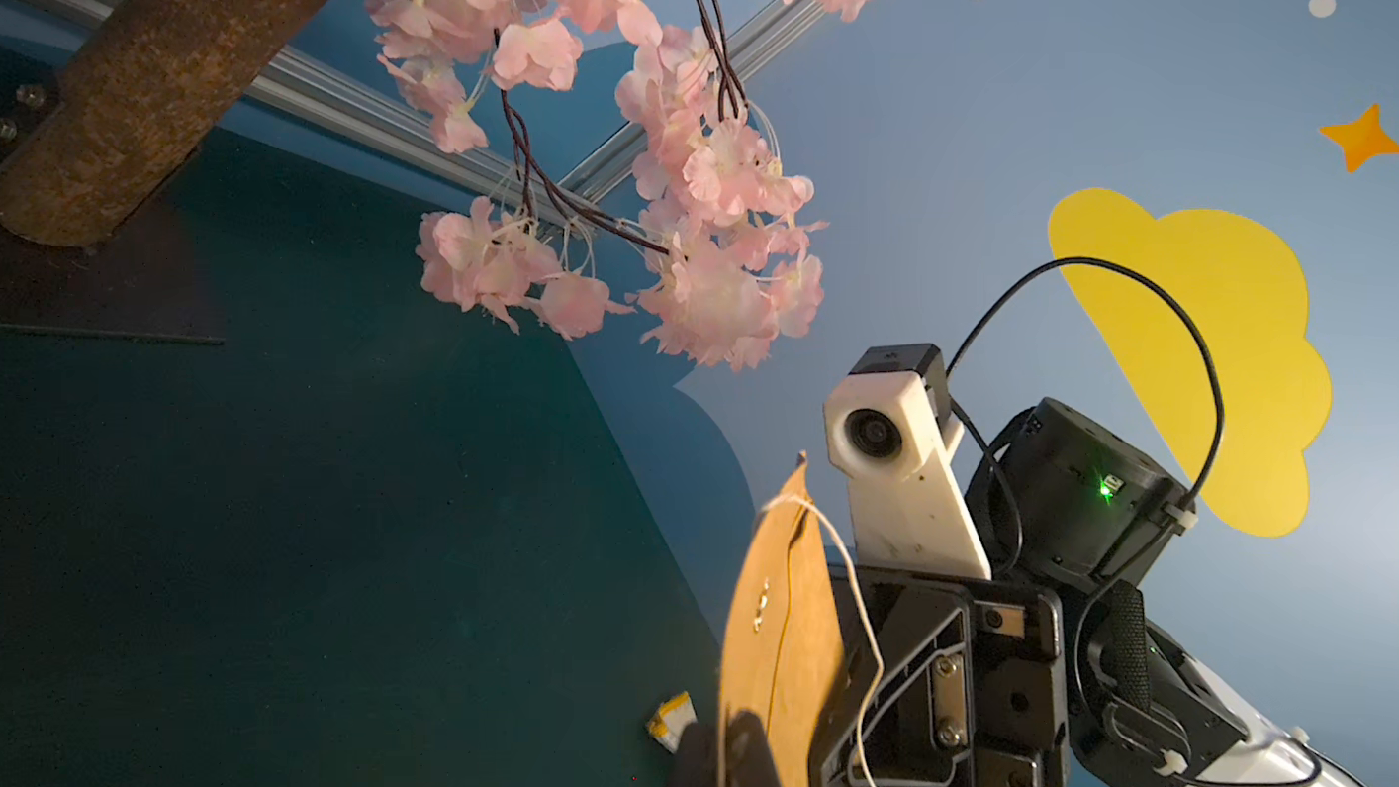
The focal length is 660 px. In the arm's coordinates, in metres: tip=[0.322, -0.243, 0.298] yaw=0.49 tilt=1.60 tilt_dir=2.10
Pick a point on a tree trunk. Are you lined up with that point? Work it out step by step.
Tree trunk: pixel (194, 33)
Going straight down, the gripper lands at: (720, 728)
Gap right in the picture ≈ -0.202 m
Gap up in the picture ≈ 0.245 m
Picture right, in the arm's axes = (cos(yaw), sin(yaw)) = (cos(0.49), sin(0.49)) = (0.882, 0.471)
Picture up, in the arm's axes = (-sin(yaw), cos(yaw)) = (-0.471, 0.882)
Move = gap right × picture right + gap up × picture up = -0.202 × (0.882, 0.471) + 0.245 × (-0.471, 0.882) = (-0.294, 0.121) m
New position = tip + move = (0.322, -0.243) + (-0.294, 0.121) = (0.028, -0.122) m
Length of the move = √((-0.294)² + 0.121²) = 0.318 m
Lined up (within 0.02 m)? 0.318 ≥ 0.02, so no
